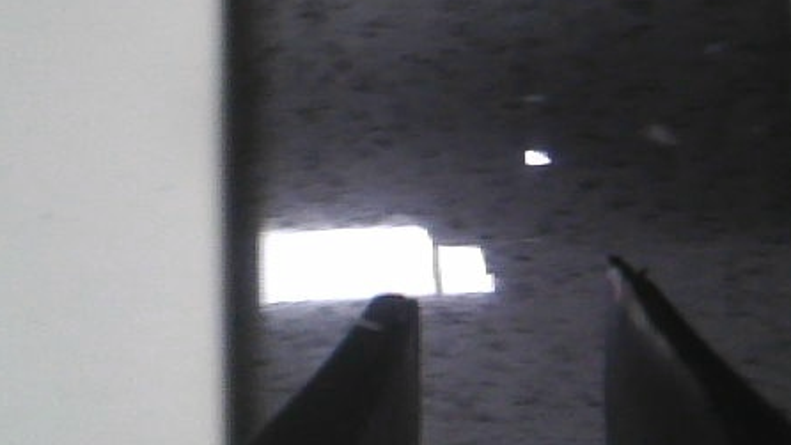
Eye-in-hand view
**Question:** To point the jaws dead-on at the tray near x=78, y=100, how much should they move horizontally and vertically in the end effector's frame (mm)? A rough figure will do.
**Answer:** left by 100 / up by 4

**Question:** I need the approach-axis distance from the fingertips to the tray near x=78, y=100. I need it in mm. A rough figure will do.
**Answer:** 91

